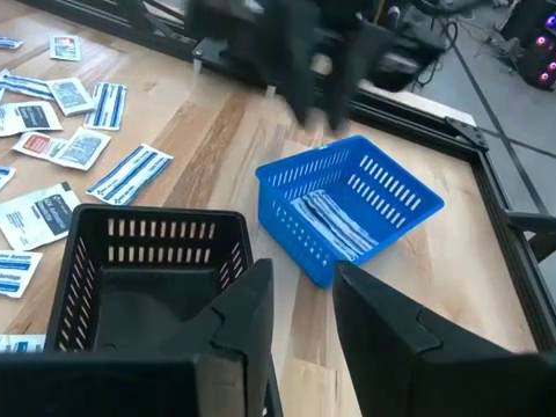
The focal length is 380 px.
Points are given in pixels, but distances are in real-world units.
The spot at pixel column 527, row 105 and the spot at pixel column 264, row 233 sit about 3969 mm from each other.
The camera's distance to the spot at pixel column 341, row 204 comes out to 399 mm.
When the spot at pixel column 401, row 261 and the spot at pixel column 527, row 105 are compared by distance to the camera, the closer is the spot at pixel column 401, row 261.
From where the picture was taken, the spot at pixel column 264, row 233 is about 343 mm away.
